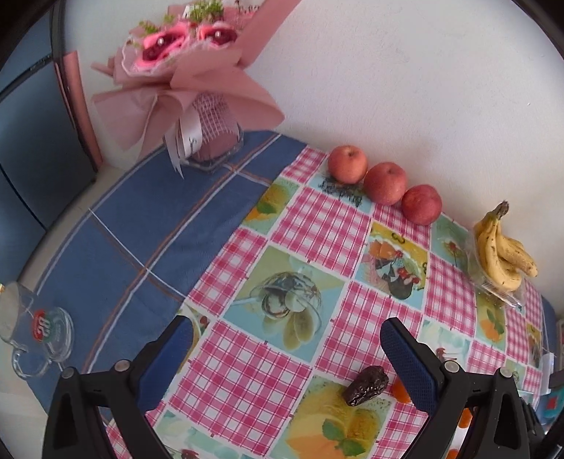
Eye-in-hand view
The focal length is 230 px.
In terms of depth, which comes first from the camera: the date near (x=366, y=385) or the spot at pixel (x=122, y=231)?
A) the spot at pixel (x=122, y=231)
B) the date near (x=366, y=385)
B

Okay, the spot at pixel (x=280, y=379) versus the spot at pixel (x=384, y=256): which one's closer to the camera?
A) the spot at pixel (x=280, y=379)
B) the spot at pixel (x=384, y=256)
A

Depth to the spot at pixel (x=131, y=112), please.
A) 23 cm
B) 44 cm
A

